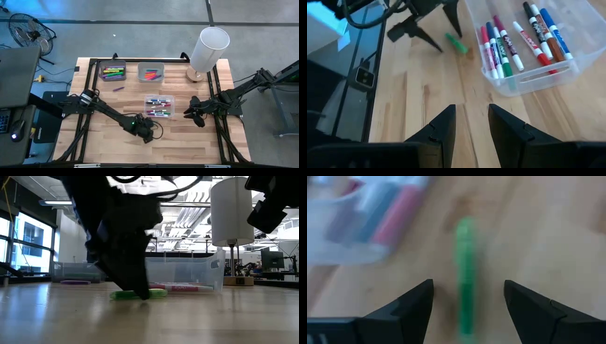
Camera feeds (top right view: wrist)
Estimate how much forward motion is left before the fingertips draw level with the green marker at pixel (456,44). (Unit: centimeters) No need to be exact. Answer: About 25 cm.
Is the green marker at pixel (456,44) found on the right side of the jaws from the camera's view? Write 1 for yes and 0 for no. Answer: 0
